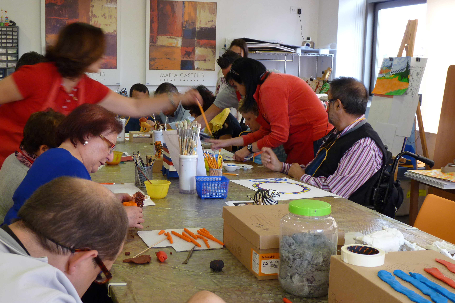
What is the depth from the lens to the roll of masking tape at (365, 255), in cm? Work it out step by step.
Edge pixels: (340, 253), (384, 257)
Actual size across the line of sight ~ 9.2 cm
Size in the image = sqrt((384 - 340)**2 + (257 - 253)**2) = 44 px
Focal length ~ 430 px
Distance = focal length * actual size / size in the image = 430 * 9.2 / 44 = 89.9 cm
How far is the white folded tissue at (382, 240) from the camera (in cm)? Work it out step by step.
Edge pixels: (356, 236), (398, 249)
Actual size across the line of sight ~ 11.9 cm
Size in the image = sqrt((398 - 356)**2 + (249 - 236)**2) = 44 px
Distance = focal length * actual size / size in the image = 430 * 11.9 / 44 = 116.3 cm
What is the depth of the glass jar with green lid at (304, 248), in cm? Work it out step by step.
Edge pixels: (310, 199), (306, 297)
Actual size across the line of sight ~ 22.9 cm
Size in the image = sqrt((310 - 306)**2 + (297 - 199)**2) = 98 px
Distance = focal length * actual size / size in the image = 430 * 22.9 / 98 = 100.5 cm
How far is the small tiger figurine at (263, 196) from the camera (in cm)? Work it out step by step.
Edge pixels: (247, 196), (279, 196)
Actual size across the line of sight ~ 11.9 cm
Size in the image = 279 - 247 = 32 px
Distance = focal length * actual size / size in the image = 430 * 11.9 / 32 = 159.9 cm
